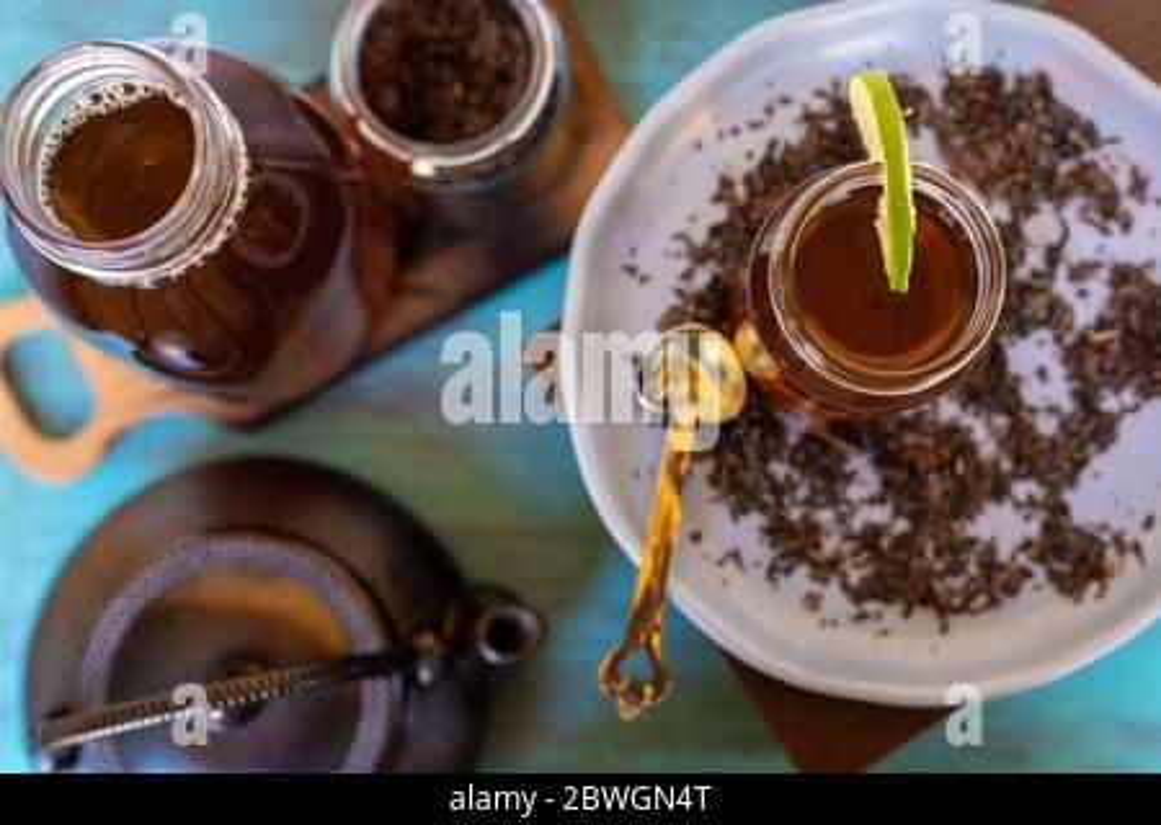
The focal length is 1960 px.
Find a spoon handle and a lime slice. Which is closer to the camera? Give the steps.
Spoon handle: at (651, 591), depth ≈ 55.3 cm
Lime slice: at (893, 171), depth ≈ 47.3 cm
Comparison: 47.3 < 55.3
Closer: lime slice
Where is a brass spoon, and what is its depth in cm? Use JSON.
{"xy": [687, 403], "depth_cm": 56.0}
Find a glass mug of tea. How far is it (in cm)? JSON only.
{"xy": [852, 302], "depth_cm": 51.2}
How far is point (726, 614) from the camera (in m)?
0.56
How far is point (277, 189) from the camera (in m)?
0.51
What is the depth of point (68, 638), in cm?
58.7
